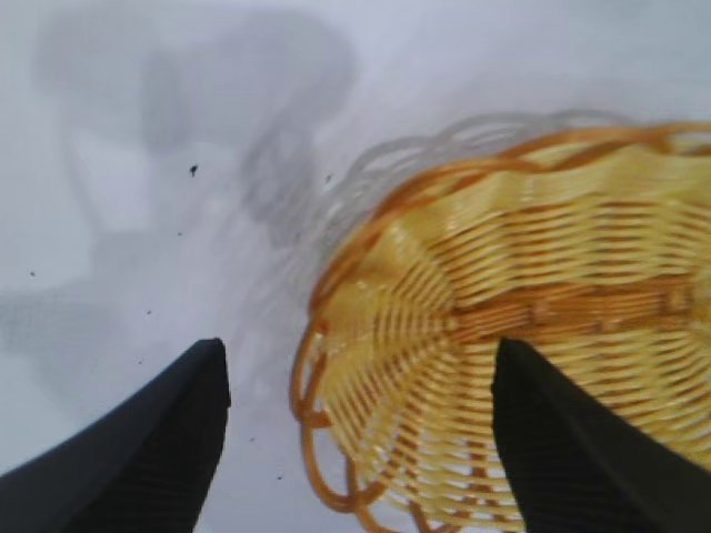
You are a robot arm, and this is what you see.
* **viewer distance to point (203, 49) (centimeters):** 16.6
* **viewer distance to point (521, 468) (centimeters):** 10.7
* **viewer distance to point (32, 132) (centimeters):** 16.7
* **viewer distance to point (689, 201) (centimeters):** 16.6
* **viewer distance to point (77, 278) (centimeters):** 17.9
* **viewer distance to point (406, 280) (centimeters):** 16.3
